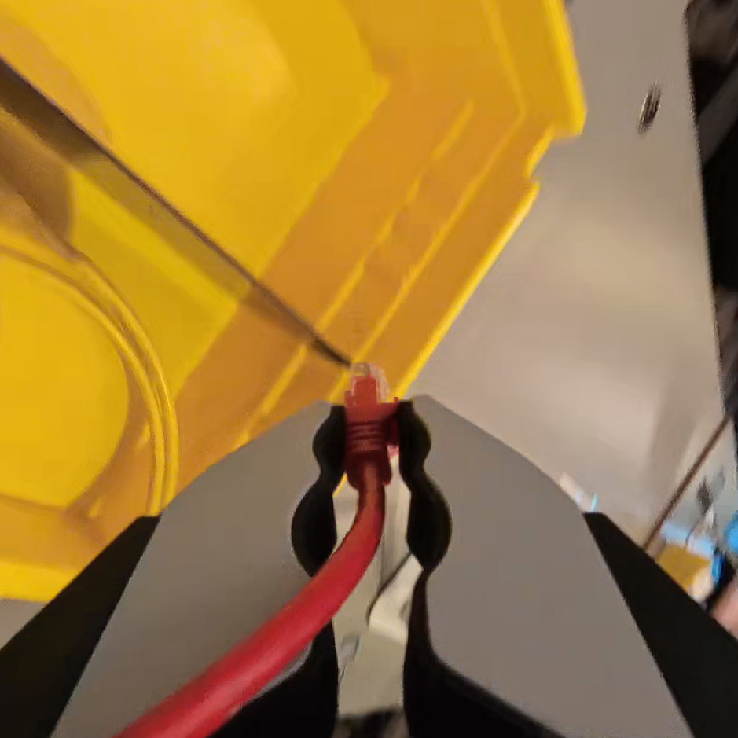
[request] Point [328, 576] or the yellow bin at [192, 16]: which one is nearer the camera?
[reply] point [328, 576]
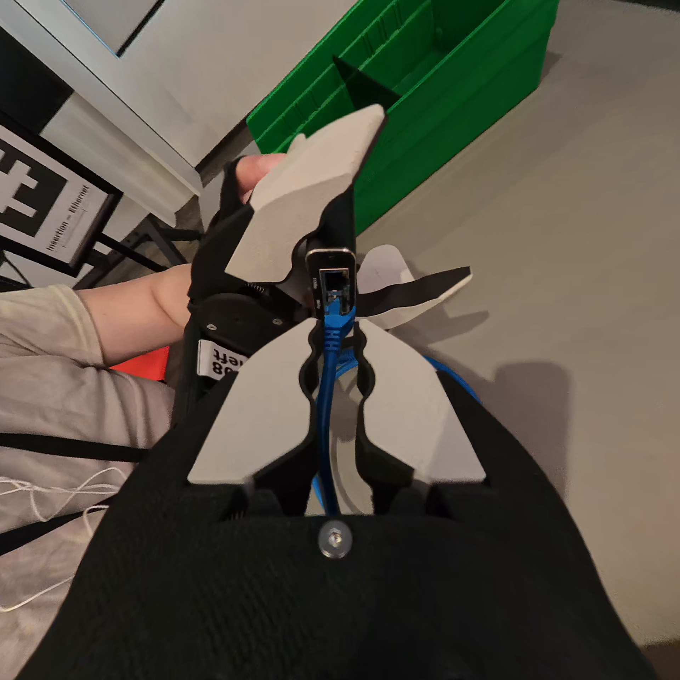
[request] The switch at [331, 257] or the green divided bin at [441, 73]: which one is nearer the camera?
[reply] the switch
